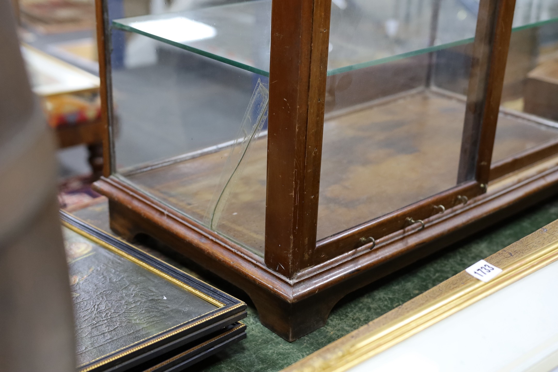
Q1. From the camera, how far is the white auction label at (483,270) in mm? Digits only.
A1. 1037

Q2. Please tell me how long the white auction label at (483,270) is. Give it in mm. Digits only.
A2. 42

